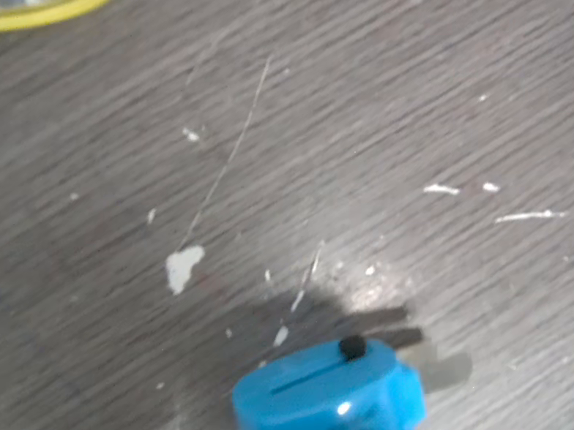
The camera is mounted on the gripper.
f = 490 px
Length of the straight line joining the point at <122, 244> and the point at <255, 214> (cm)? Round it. 3 cm.
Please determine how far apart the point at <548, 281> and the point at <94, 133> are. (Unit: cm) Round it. 12 cm.
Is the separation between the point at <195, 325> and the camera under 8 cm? No.
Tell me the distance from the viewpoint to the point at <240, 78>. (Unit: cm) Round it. 11 cm.
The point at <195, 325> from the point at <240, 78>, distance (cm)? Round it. 5 cm.
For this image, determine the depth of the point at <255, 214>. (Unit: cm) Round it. 11 cm.
